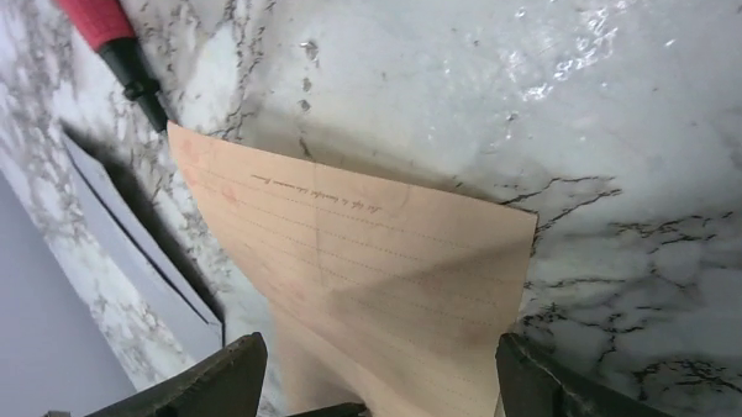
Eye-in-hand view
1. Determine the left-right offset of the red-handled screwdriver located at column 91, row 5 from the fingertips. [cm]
left by 12.8
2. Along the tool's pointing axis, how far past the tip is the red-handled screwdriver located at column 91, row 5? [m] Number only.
0.148
